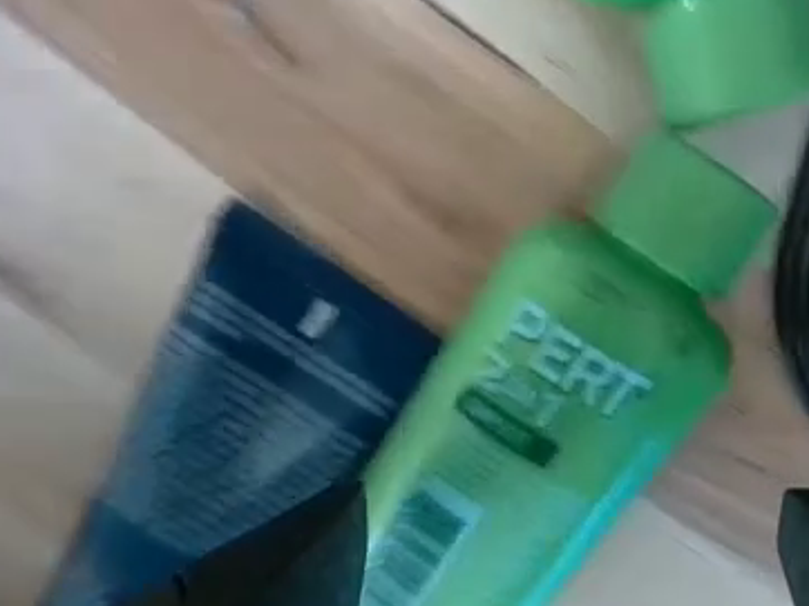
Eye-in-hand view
Operator: What is the vertical displacement of the green bottle at column 544, row 457 from the gripper axis in the gripper's frame? Report lengths in cm. Round it.
Robot: 1 cm up
